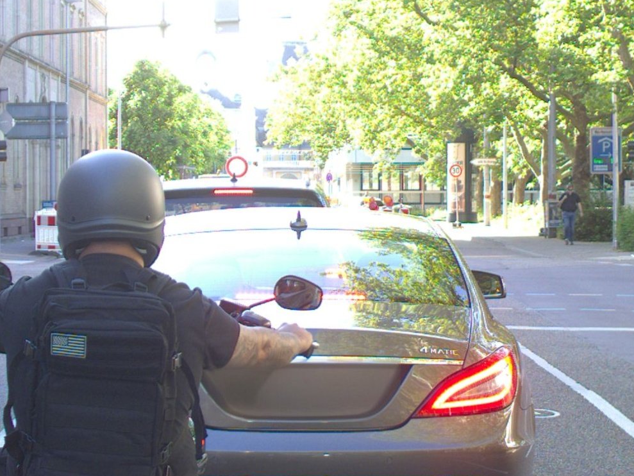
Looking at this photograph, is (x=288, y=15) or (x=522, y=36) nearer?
(x=288, y=15)

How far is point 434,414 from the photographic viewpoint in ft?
26.2

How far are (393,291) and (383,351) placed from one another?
727 mm

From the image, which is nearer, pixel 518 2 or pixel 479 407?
pixel 479 407

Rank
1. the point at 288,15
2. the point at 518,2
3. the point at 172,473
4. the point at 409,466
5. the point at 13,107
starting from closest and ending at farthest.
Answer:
the point at 172,473 < the point at 409,466 < the point at 288,15 < the point at 13,107 < the point at 518,2

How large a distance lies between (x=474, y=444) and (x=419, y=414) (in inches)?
9.8

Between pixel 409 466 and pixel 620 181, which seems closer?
pixel 409 466

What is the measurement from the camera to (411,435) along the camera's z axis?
312 inches

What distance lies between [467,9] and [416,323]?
62.7m

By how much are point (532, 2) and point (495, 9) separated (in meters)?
2.00

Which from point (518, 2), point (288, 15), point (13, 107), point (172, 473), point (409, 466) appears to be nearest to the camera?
point (172, 473)

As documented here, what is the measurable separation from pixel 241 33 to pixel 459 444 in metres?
44.3

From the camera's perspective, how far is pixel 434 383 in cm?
796

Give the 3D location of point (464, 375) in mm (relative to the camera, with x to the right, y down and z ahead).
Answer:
(538, 500, 8031)

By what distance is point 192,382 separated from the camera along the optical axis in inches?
194

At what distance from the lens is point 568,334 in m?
23.7

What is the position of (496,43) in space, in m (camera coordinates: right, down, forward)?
(5.94, -6.37, 72.64)

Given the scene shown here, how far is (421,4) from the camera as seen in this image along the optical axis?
76301 millimetres

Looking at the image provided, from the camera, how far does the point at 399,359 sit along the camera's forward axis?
805 centimetres

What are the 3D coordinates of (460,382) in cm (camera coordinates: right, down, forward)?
(53, 53, 807)

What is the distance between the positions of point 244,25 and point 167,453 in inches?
1864

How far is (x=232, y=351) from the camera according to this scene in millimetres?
5114

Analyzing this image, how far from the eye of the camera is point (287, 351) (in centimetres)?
556
